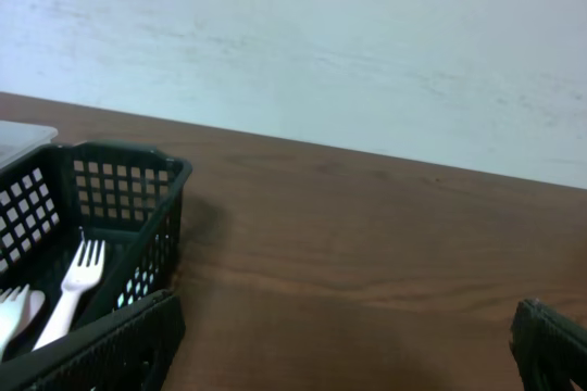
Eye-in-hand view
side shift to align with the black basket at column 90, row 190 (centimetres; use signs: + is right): -23.4
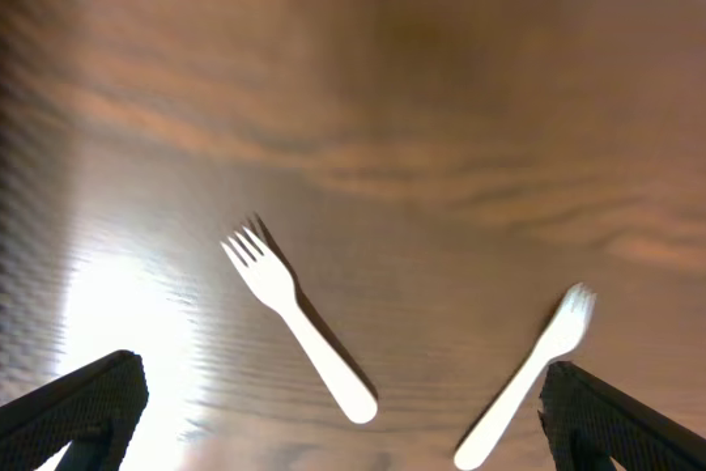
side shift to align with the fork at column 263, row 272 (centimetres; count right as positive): -5.0
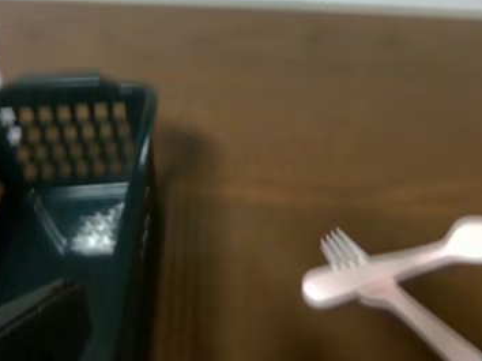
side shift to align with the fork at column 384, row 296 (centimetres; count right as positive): 5.7
